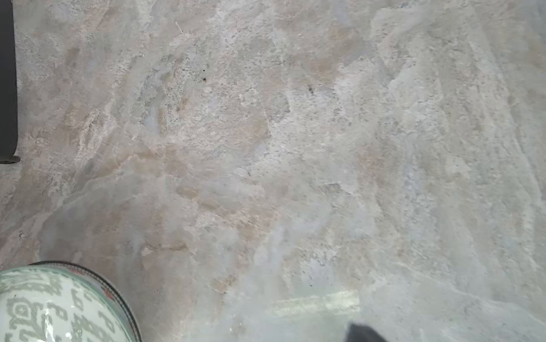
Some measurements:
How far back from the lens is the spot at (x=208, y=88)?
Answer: about 29.7 cm
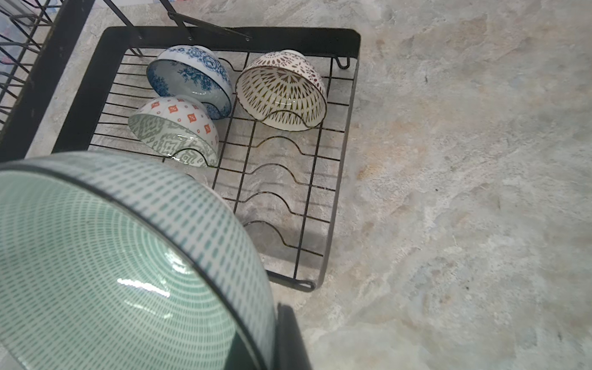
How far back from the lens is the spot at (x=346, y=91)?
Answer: about 39.8 cm
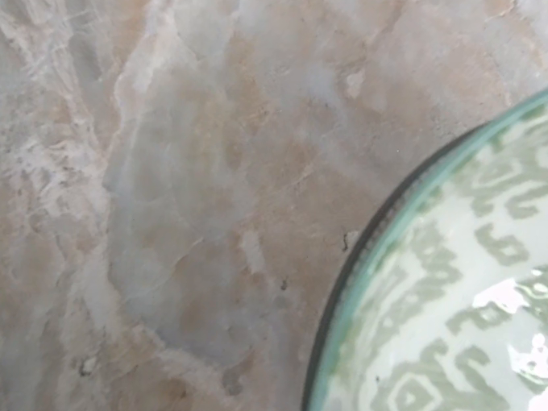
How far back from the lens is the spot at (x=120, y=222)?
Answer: about 14.5 cm
